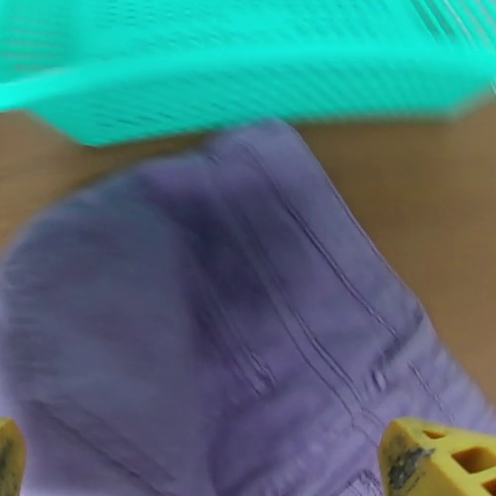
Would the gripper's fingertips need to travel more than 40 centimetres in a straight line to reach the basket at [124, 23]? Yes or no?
No
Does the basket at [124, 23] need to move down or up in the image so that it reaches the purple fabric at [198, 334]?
Down
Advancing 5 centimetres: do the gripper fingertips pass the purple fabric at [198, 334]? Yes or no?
No
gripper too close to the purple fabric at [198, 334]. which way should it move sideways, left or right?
Right
